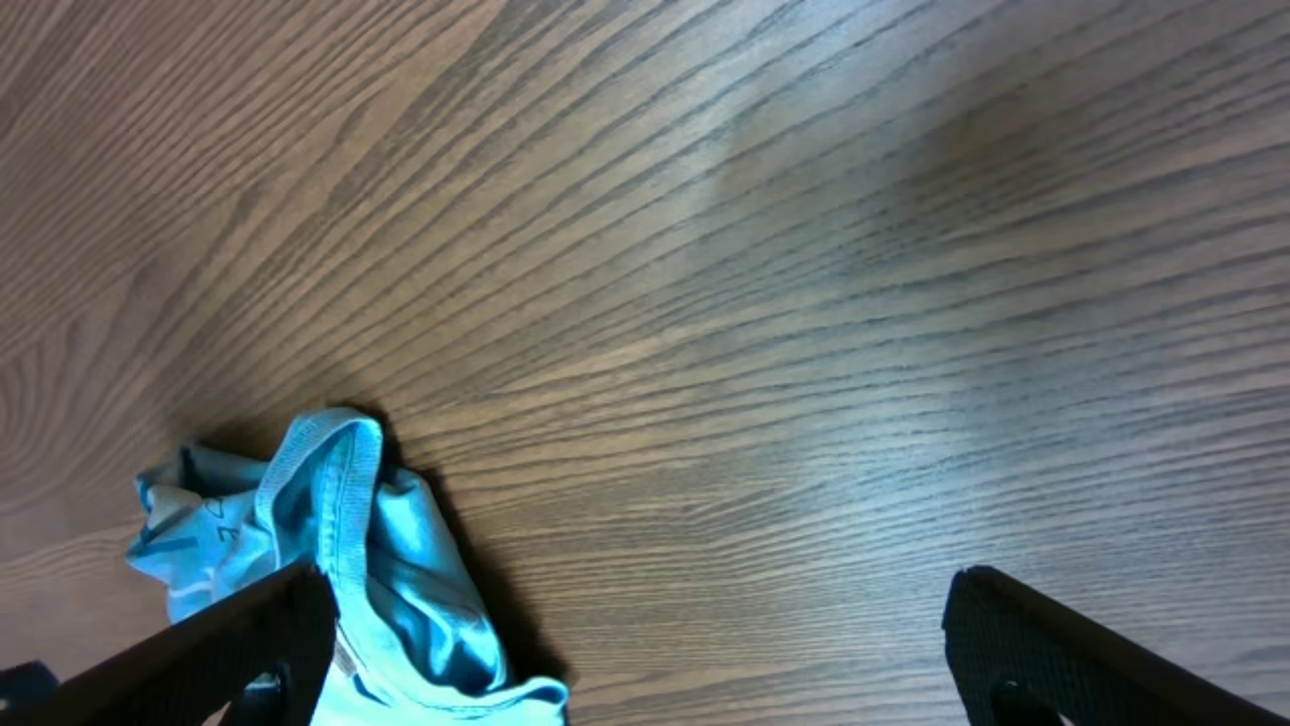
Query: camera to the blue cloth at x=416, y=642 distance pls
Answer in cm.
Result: 29.9 centimetres.
